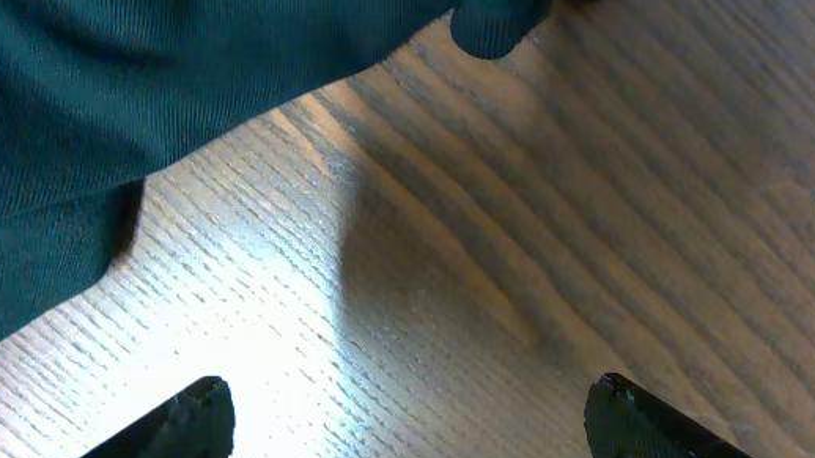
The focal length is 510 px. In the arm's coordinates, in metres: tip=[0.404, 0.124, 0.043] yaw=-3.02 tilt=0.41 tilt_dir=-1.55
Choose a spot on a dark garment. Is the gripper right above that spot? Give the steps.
Dark garment: pixel (101, 46)
Where the gripper would land: (400, 328)
Offset right in the picture ≈ -0.073 m
Offset up in the picture ≈ 0.073 m
Picture right, in the arm's axes = (cos(yaw), sin(yaw)) = (cos(-3.02), sin(-3.02)) = (-0.993, -0.121)
Picture up, in the arm's axes = (-sin(yaw), cos(yaw)) = (0.121, -0.993)
Move = offset right · picture right + offset up · picture up = -0.073 · (-0.993, -0.121) + 0.073 · (0.121, -0.993) = (0.081, -0.064) m
Target = tip + move = (0.404, 0.124) + (0.081, -0.064) = (0.485, 0.060) m
Length of the move = √(0.081² + (-0.064)²) = 0.103 m
Lined up (within 0.02 m)? 0.103 ≥ 0.02, so no
